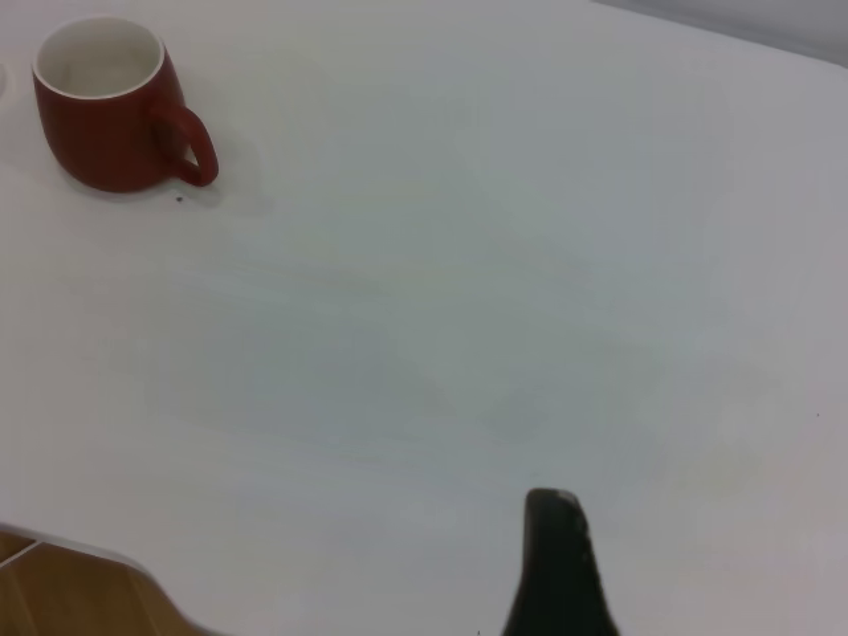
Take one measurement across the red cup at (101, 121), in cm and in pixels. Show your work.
True span ~ 9.5 cm
Edge pixels: (49, 147), (179, 83)
Apparent span = sqrt((179 - 49)**2 + (147 - 83)**2) = 145 px
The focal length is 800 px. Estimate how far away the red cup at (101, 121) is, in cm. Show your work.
Distance from the camera = focal length * true span / apparent span = 800 * 9.5 / 145 = 52.4 cm
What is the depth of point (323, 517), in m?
0.465
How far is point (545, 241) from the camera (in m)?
0.580
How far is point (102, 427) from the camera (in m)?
0.481
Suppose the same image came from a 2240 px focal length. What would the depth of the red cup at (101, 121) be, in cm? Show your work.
Distance from the camera = focal length * true span / apparent span = 2240 * 9.5 / 145 = 146.8 cm
